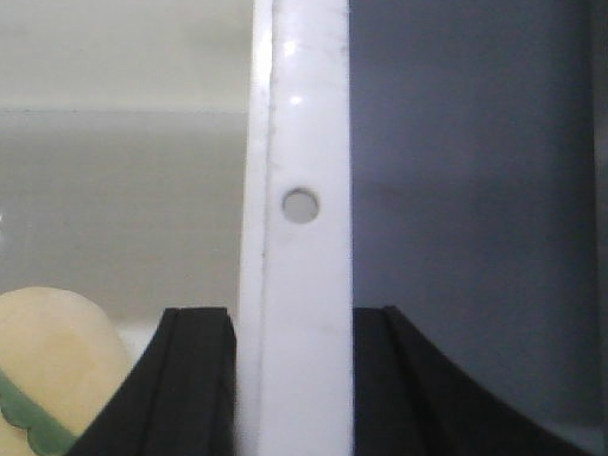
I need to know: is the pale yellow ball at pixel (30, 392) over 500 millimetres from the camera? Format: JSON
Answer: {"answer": false}
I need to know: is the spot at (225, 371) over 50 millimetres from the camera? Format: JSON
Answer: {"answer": true}
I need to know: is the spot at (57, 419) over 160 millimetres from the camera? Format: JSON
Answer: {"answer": true}
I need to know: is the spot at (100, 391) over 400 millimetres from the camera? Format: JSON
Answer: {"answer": false}
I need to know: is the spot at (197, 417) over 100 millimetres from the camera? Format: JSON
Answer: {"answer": false}
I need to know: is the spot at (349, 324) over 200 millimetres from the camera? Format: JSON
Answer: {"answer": false}
